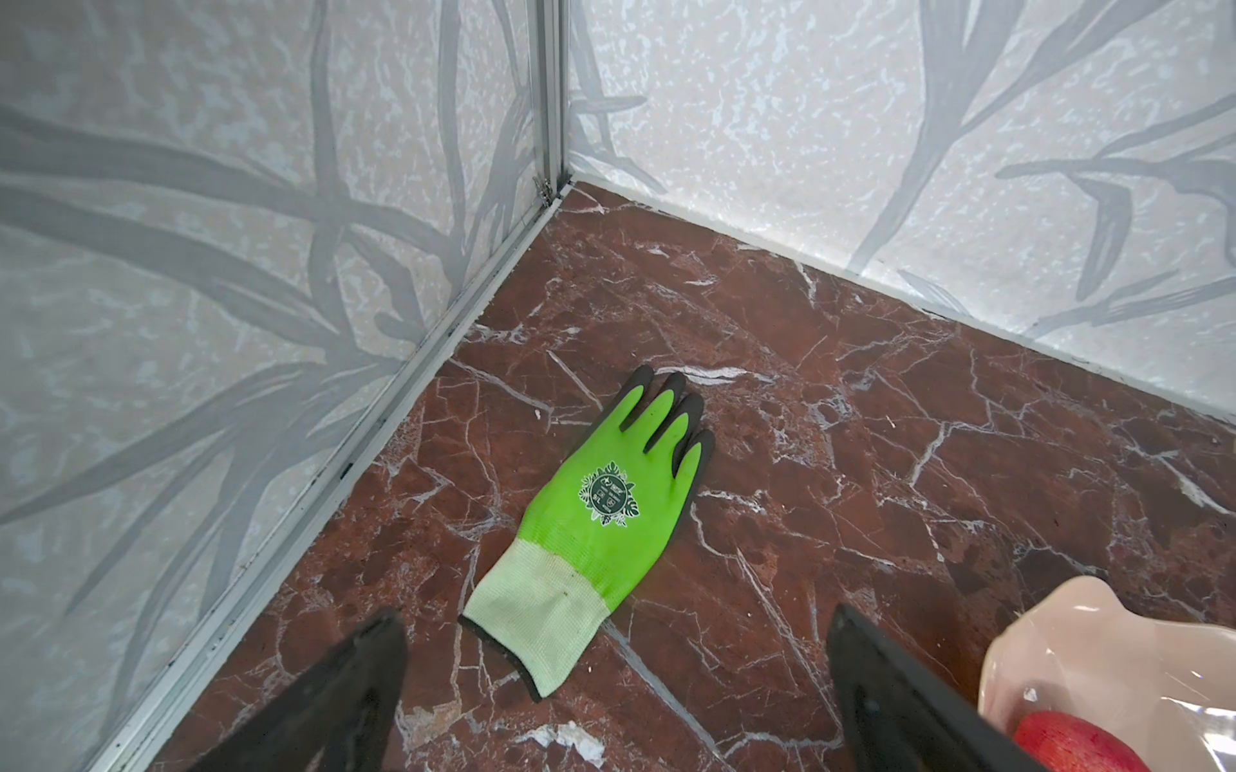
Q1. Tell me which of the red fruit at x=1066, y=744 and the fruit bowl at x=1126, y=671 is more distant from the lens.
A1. It would be the fruit bowl.

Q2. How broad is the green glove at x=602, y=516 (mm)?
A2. 94 mm, roughly.

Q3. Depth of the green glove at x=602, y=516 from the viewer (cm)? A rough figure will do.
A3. About 32 cm from the camera.

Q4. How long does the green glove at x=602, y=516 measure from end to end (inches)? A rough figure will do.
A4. My estimate is 9 in.

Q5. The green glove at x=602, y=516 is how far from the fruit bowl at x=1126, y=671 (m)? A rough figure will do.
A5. Around 0.36 m.

